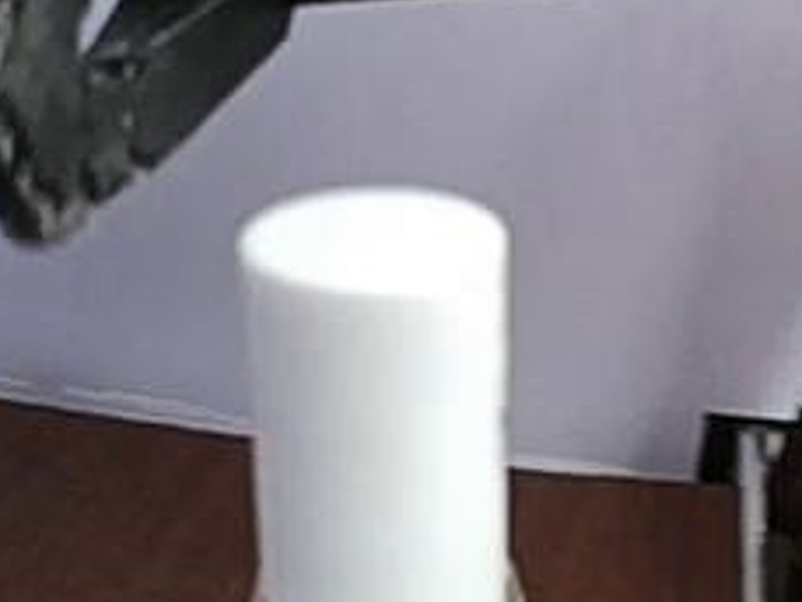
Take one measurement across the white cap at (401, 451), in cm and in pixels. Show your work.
Real size ≈ 1.5 cm
Edge pixels: (257, 451), (506, 451)
Size in the image = 506 - 257 = 249 px
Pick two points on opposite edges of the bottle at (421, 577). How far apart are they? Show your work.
Real size ≈ 1.6 cm
Edge pixels: (260, 577), (513, 577)
Size in the image = 513 - 260 = 253 px
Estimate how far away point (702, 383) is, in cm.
74.2
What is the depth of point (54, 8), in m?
0.093
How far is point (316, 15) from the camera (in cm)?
70.8
